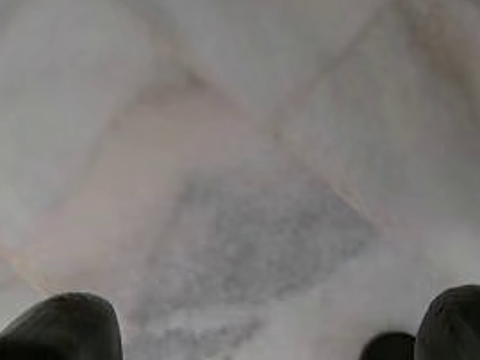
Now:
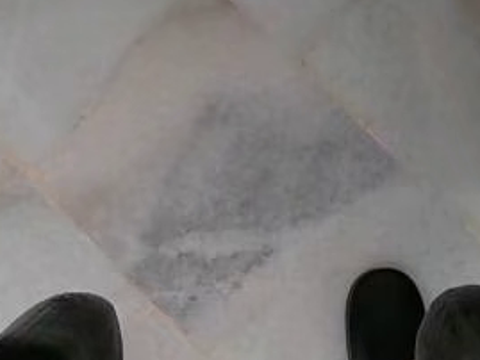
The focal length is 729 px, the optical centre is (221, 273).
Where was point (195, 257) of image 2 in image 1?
[183, 334]
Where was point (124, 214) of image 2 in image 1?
[110, 296]
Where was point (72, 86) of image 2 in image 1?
[50, 172]
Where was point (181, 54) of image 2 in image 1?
[156, 134]
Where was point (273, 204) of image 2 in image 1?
[258, 277]
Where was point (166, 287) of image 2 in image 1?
out of view
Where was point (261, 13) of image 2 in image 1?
[232, 90]
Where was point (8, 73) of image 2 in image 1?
out of view
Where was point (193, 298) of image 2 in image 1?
out of view
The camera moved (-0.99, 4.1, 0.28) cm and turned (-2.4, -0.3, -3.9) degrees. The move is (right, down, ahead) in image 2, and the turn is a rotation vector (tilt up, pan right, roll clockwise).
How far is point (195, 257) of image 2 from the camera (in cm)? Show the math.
In image 1: (183, 334)
Lens distortion: small
With the camera's turn undone = (183, 334) rotated by (2.4, 0.3, 3.9) degrees = (184, 301)
Disparity in y = 301 - 257 = 44 px
Pixels from centre = 301 - 273 = 28 px
Depth = (focal length * move down - pixels from centre * move ahead) / disparity = (729 * 4.1 - 28 * 0.28) / 44 = (2988.9 - 7.84) / 44 = 2981.06 / 44 = 67.8 cm
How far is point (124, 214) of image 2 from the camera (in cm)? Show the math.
In image 1: (110, 296)
Lens distortion: small
With the camera's turn undone = (110, 296) rotated by (2.4, 0.3, 3.9) degrees = (114, 258)
Disparity in y = 258 - 214 = 44 px
Pixels from centre = 258 - 273 = -15 px
Depth = (focal length * move down - pixels from centre * move ahead) / disparity = (729 * 4.1 - (-15) * 0.28) / 44 = (2988.9 - (-4.2)) / 44 = 2993.1 / 44 = 68.0 cm
